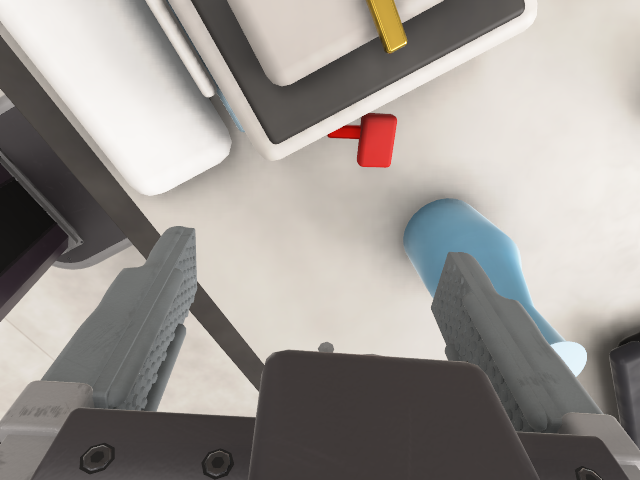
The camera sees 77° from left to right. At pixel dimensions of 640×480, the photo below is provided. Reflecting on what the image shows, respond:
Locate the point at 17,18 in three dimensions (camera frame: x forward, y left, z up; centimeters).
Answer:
(22.2, 16.7, 12.2)

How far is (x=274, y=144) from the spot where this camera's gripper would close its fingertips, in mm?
84

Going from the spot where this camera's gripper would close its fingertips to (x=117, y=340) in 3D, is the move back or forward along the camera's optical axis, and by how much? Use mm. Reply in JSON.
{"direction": "back", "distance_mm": 64}

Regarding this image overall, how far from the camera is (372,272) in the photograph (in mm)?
369

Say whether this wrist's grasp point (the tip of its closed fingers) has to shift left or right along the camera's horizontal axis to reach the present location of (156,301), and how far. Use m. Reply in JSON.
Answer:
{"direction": "left", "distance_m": 0.044}

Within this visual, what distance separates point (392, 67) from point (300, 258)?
0.634 ft

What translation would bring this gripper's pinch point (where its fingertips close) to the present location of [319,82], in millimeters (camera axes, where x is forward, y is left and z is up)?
(38, 0, 88)

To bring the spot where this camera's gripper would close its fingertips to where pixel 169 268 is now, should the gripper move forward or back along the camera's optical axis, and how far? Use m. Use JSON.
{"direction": "back", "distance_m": 0.035}

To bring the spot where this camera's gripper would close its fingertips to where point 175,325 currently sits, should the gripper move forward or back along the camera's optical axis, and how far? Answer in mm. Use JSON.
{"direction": "back", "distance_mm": 29}

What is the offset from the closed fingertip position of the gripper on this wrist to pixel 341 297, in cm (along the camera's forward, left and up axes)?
(22.0, -2.0, -4.2)

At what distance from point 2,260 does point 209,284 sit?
624 millimetres

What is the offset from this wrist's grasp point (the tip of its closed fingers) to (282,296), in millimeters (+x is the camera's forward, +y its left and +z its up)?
(212, 35, -40)

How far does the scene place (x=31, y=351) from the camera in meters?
1.390

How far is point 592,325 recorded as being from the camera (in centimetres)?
43.5

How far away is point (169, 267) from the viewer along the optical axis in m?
0.123

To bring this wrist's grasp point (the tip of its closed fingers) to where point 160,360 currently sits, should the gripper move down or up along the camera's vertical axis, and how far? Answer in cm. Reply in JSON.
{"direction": "down", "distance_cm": 2.3}

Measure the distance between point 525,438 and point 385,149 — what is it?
196 millimetres

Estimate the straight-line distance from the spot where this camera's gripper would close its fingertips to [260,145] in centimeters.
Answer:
8.7

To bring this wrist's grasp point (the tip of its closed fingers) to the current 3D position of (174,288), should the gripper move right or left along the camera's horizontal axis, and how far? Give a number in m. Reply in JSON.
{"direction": "left", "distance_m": 0.042}

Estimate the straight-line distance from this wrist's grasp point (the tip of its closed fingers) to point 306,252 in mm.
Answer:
194
